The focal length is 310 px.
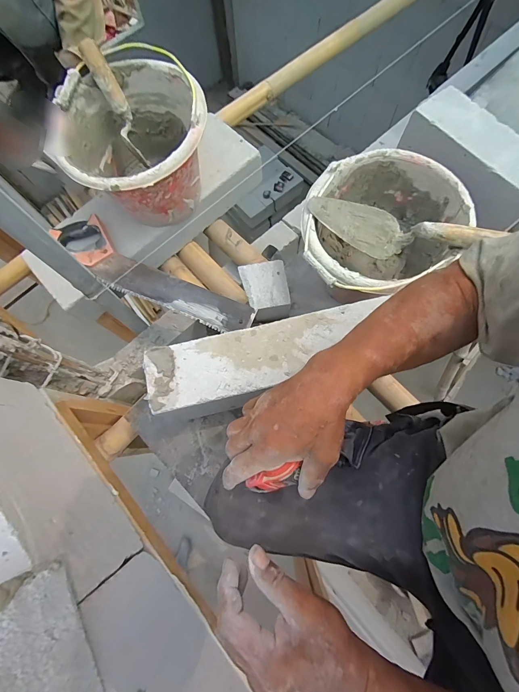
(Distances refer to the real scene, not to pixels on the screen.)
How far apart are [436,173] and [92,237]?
733 mm

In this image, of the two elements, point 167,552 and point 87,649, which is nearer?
point 87,649

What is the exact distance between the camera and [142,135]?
28.67 inches

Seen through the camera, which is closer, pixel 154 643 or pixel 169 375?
pixel 154 643

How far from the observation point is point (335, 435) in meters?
0.277

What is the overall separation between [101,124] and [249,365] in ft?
2.067

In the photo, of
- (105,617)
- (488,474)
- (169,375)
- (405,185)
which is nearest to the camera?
(488,474)

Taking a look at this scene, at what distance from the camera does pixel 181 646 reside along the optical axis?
0.372 m

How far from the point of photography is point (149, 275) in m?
0.675

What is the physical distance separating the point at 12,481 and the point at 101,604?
0.515 ft

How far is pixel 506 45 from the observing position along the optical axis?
1.068 m

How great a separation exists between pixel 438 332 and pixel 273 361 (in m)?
0.233

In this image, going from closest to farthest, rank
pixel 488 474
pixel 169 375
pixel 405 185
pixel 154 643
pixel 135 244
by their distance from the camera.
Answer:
1. pixel 488 474
2. pixel 154 643
3. pixel 169 375
4. pixel 405 185
5. pixel 135 244

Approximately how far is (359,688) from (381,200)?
0.728 metres

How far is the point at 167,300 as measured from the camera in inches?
26.00

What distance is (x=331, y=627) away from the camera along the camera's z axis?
0.250m

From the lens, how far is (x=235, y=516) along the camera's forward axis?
383 mm

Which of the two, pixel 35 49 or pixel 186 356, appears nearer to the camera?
pixel 186 356

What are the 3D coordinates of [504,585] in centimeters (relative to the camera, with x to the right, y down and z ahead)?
(19.3, 18.9, 24.6)

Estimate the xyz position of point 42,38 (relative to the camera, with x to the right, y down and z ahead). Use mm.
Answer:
(-499, -709, 719)

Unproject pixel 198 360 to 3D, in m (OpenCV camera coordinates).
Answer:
(-0.092, 0.022, 0.476)

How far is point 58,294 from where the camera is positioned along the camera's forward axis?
2.307 ft

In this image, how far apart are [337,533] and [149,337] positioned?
0.644 meters
